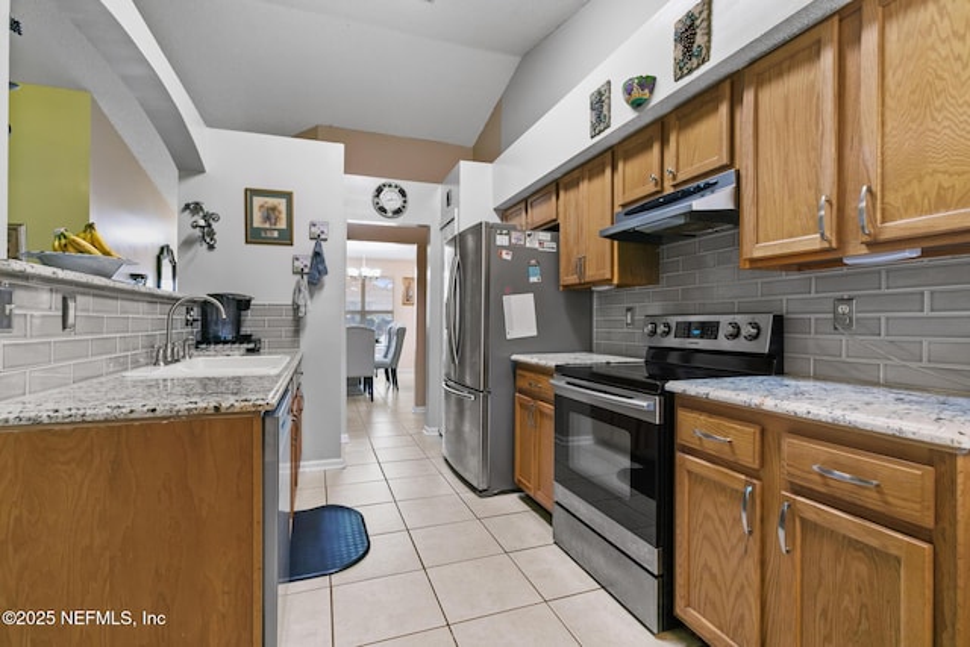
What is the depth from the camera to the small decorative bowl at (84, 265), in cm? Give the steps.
Edge pixels: (25, 254), (129, 265)
True span parallel to the image plane: about 34.5 cm
Span in pixels = sqrt((129 - 25)^2 + (265 - 254)^2) = 105 px
Focal length: about 450 px
Depth = focal length * true span / span in pixels = 450 * 34.5 / 105 = 147.9 cm
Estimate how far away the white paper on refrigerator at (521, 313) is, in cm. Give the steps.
Edge pixels: (517, 293), (522, 338)
True span parallel to the image plane: about 28.8 cm
Span in pixels = sqrt((522 - 517)^2 + (338 - 293)^2) = 45 px
Depth = focal length * true span / span in pixels = 450 * 28.8 / 45 = 288.0 cm
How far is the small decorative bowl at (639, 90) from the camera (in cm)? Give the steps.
Edge pixels: (638, 75), (638, 108)
True span parallel to the image plane: about 15.3 cm
Span in pixels = 108 - 75 = 33 px
Depth = focal length * true span / span in pixels = 450 * 15.3 / 33 = 208.6 cm
